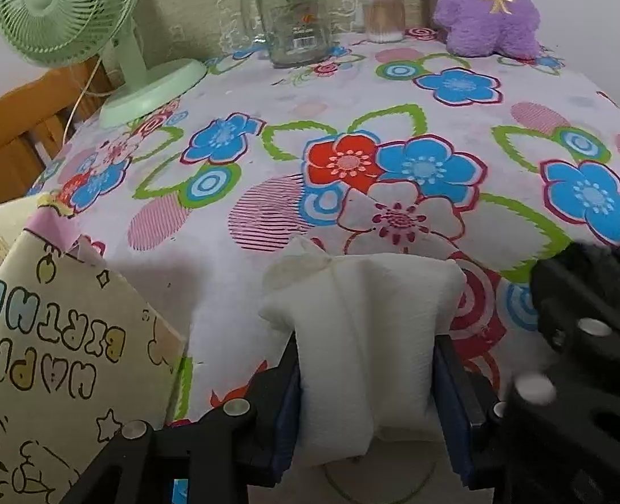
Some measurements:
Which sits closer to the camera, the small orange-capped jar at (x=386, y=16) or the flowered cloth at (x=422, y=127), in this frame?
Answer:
flowered cloth
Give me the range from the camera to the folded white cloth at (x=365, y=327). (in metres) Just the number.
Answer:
0.104
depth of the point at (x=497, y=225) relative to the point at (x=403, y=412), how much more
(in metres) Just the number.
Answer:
0.070
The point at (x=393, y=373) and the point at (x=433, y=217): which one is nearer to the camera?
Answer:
point at (x=393, y=373)
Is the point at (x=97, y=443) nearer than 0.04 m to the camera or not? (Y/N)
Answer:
N
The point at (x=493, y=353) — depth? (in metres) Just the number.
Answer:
0.125
